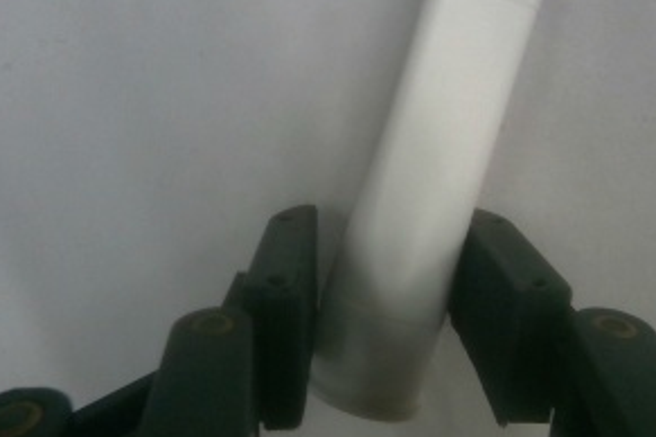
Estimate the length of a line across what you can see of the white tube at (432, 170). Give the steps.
Actual size ≈ 1.9 cm
Edges: (378, 154), (479, 185)
Size in the image = √((479 - 378)² + (185 - 154)²) = 106 px
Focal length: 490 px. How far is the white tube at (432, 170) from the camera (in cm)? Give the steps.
Distance from the camera = focal length · actual size / size in the image = 490 · 1.9 / 106 = 8.8 cm
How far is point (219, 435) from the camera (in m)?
0.047
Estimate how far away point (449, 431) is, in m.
0.119
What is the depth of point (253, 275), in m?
0.070
